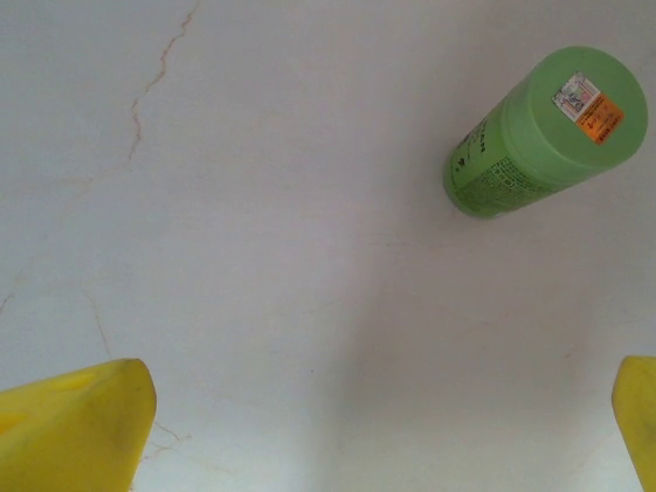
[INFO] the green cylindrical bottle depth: 16.5 centimeters.
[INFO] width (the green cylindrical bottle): 4.5 centimeters.
